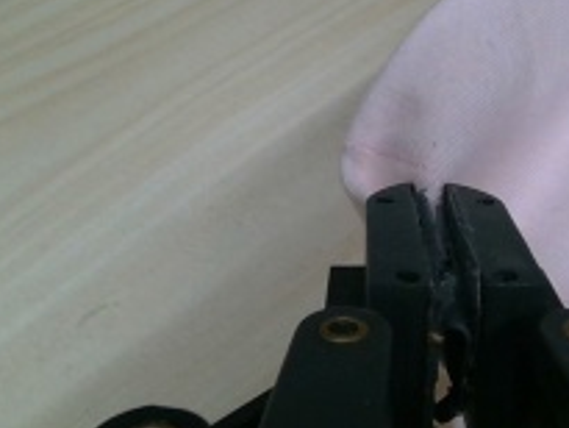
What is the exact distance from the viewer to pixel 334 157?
0.202m

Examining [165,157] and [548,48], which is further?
[165,157]

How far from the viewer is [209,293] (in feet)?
0.605

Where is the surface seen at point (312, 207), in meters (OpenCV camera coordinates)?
(0.009, -0.002, 0.195)

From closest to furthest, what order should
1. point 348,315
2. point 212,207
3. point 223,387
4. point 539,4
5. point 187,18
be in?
point 348,315 → point 539,4 → point 223,387 → point 212,207 → point 187,18

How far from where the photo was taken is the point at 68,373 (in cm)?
17.6

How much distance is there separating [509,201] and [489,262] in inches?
1.40

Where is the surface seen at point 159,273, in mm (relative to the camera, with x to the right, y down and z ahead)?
(-36, 18, 187)

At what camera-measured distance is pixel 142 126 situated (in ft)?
0.678

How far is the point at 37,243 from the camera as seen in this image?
0.191 meters

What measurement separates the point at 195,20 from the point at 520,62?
0.475ft

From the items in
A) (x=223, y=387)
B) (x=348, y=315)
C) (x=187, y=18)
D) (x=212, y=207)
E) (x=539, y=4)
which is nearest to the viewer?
(x=348, y=315)

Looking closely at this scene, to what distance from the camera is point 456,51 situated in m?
0.105

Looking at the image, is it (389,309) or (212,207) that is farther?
(212,207)

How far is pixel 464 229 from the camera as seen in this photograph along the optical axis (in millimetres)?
89

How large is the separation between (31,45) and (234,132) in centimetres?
7.6

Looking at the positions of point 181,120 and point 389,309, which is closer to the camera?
point 389,309

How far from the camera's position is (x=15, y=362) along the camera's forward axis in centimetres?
17.8

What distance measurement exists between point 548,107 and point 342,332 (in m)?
0.069

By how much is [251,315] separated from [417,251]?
0.104 meters

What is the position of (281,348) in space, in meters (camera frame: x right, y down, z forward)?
(0.000, 0.039, 0.178)

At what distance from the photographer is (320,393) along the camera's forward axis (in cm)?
6.2

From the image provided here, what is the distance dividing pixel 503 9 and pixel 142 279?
128 millimetres
